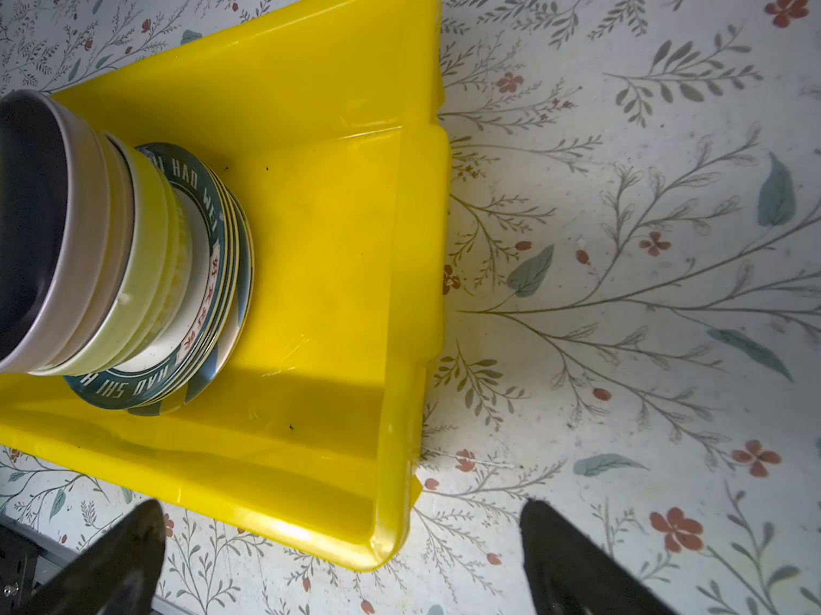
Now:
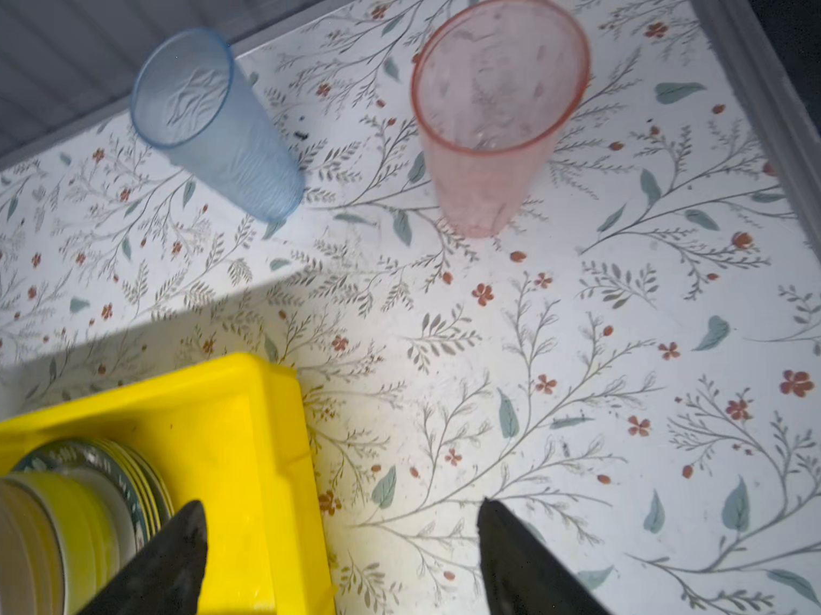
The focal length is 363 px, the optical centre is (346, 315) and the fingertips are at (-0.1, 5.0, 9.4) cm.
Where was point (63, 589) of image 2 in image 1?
[125, 265]
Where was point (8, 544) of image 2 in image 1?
[96, 179]
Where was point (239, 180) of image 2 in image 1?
out of view
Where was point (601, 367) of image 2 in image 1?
out of view
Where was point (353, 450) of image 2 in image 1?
[495, 219]
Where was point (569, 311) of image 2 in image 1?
out of view
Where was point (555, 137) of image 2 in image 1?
out of view
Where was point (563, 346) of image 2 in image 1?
out of view
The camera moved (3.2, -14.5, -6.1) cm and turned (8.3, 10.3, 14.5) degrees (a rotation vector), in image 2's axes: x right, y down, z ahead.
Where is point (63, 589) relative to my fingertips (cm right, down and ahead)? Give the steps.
Match in image 1: (125, 265)
Lens distortion: small, but non-square pixels can throw off triangulation
Depth by eye ≈ 24.2 cm
Right of the camera ≈ -18.9 cm
Down from the camera ≈ 17.2 cm
From the fingertips = (right, down, depth) − fingertips = (-18.9, 17.2, 24.2) − (-0.1, 5.0, 9.4) = (-18.8, 12.2, 14.8) cm
Between the fingers? no
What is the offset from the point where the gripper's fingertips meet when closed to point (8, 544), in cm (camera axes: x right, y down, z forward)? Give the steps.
Match in image 1: (96, 179)
Lens distortion: small, but non-square pixels can throw off triangulation
Depth by eye ≈ 22.6 cm
Right of the camera ≈ -21.1 cm
Down from the camera ≈ 13.5 cm
From the fingertips = (right, down, depth) − fingertips = (-21.1, 13.5, 22.6) − (-0.1, 5.0, 9.4) = (-21.0, 8.5, 13.2) cm
Between the fingers? no
